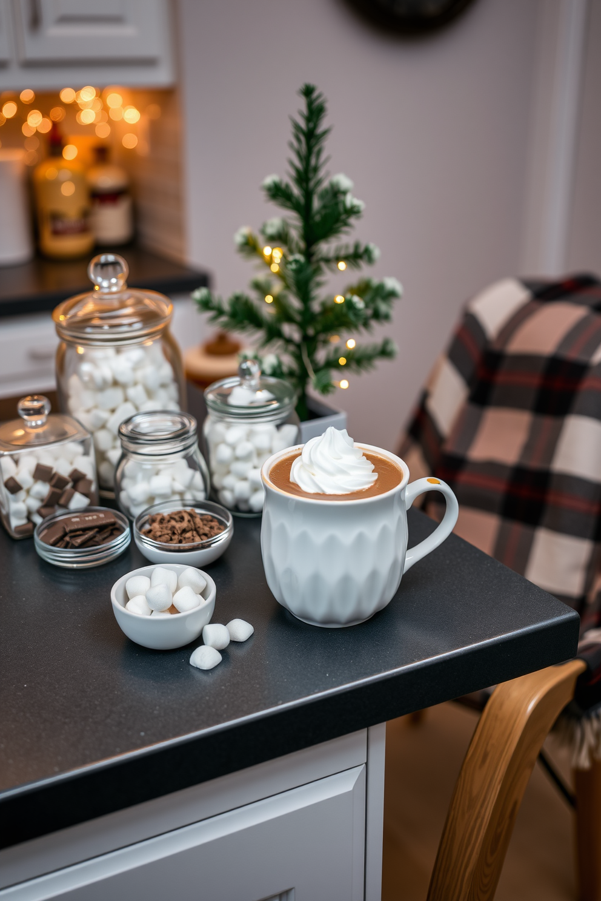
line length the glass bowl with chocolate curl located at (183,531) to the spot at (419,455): 72.4 centimetres
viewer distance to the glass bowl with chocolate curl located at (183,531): 94.3 centimetres
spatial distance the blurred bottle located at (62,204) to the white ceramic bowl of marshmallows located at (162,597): 136.3 centimetres
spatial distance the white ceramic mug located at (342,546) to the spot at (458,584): 12.8 centimetres
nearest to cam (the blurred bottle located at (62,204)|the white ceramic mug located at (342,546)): the white ceramic mug
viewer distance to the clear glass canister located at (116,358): 103.3 centimetres
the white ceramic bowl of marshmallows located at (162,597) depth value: 85.3 centimetres
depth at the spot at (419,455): 162.4 centimetres
